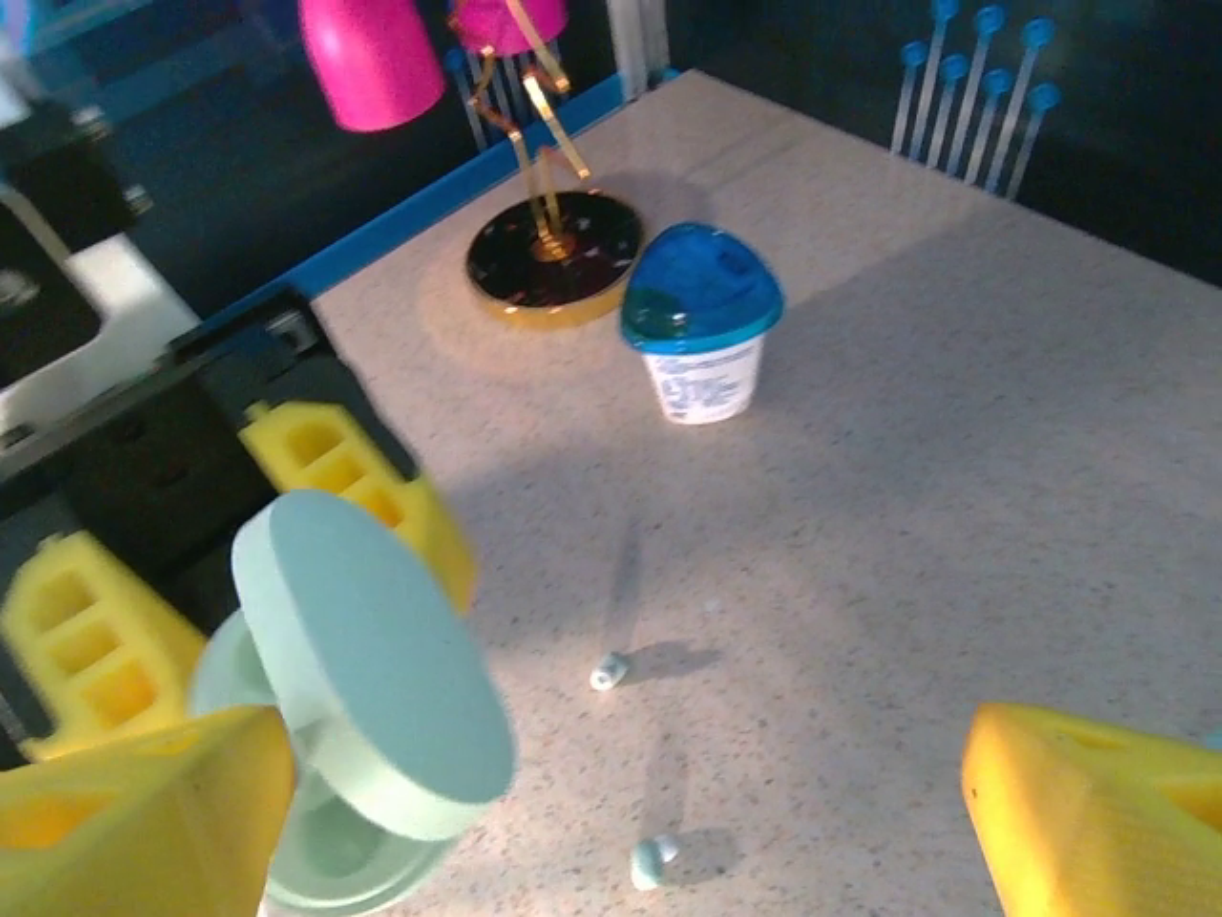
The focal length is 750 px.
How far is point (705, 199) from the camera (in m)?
0.661
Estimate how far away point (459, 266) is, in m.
0.661
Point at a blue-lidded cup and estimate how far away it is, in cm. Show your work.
Position in the image: (701, 300)
Edges: (664, 412), (728, 234)
Apparent size = √((728 − 664)² + (412 − 234)²) = 189 px
True size ≈ 12.1 cm
Distance from the camera = focal length × true size / apparent size = 750 × 12.1 / 189 = 48.0 cm
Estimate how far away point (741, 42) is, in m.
0.723
